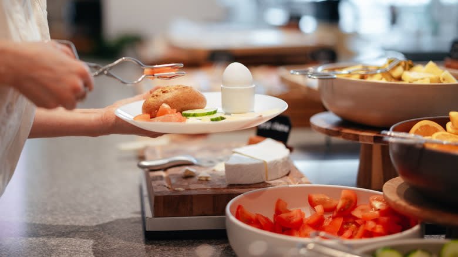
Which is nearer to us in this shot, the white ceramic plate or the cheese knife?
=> the white ceramic plate
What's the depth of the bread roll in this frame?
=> roughly 40.1 inches
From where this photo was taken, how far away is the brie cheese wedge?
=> roughly 42.8 inches
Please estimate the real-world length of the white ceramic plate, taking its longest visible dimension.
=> roughly 9.0 inches
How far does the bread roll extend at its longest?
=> roughly 3.5 inches
